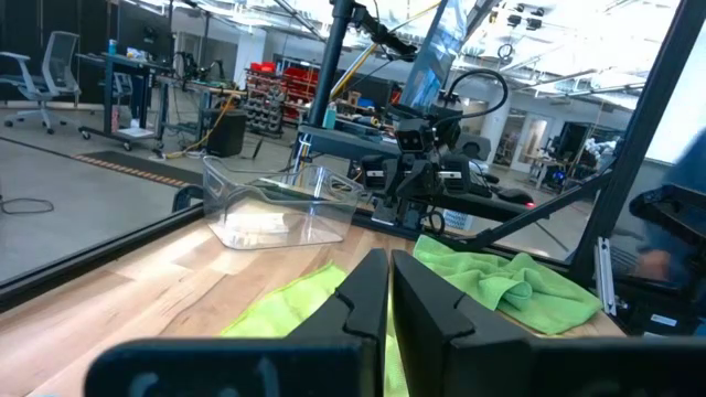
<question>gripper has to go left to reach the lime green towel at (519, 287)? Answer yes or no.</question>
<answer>no</answer>
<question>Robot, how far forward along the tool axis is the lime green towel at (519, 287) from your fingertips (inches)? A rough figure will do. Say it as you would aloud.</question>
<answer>twelve inches</answer>
